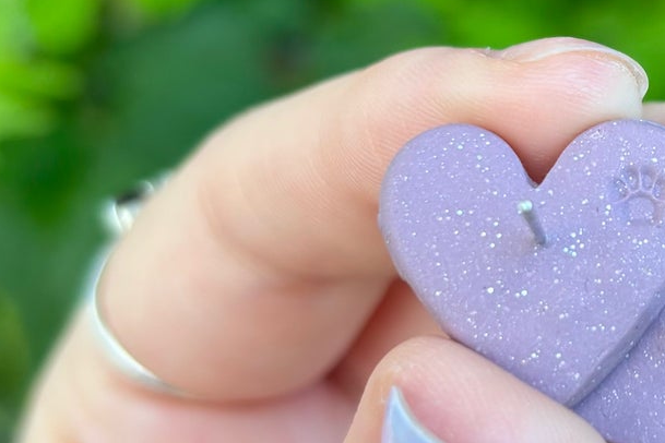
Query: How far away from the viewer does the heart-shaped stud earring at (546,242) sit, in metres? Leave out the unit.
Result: 0.115
